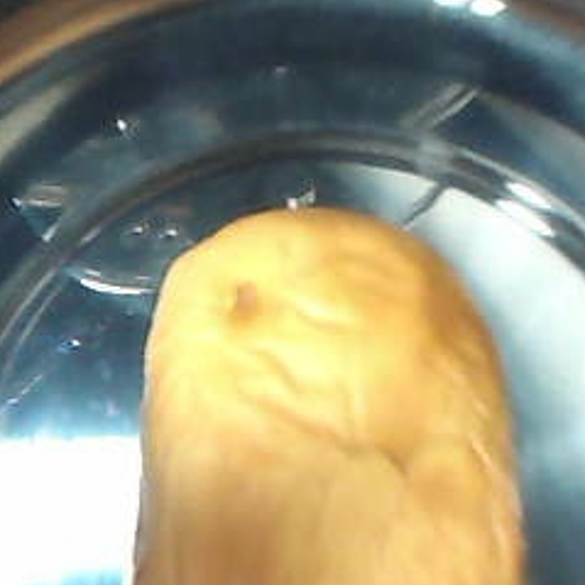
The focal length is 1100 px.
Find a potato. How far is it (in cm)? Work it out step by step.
Location: (331, 569)
Edges: (145, 487), (515, 487)
Span in pixels = 515 − 145 = 370 px
True span ≈ 4.5 cm
Distance = focal length × true span ÷ span in pixels = 1100 × 4.5 ÷ 370 = 13.4 cm
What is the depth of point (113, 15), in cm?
16.9
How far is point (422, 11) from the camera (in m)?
0.177
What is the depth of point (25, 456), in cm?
18.6
